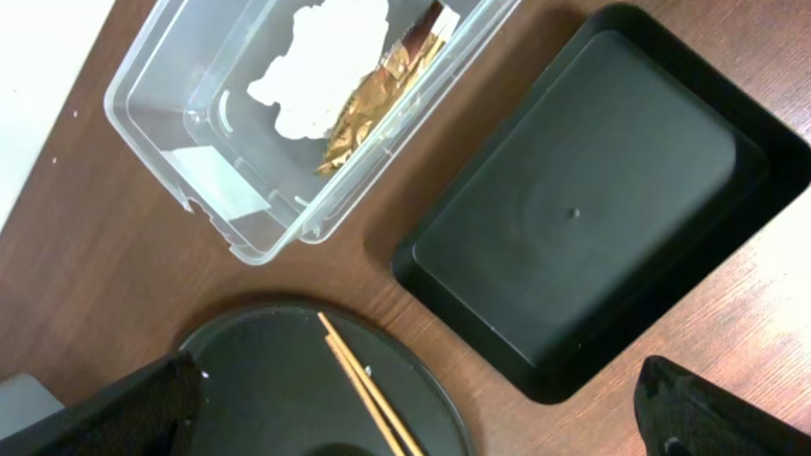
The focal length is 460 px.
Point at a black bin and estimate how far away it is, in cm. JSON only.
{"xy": [605, 225], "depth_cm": 38.0}
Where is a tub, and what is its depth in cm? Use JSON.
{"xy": [193, 112], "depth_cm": 43.7}
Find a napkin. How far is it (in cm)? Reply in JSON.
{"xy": [320, 48], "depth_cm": 35.9}
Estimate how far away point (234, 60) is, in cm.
43.1
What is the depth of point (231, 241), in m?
0.34
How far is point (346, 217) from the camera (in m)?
0.43
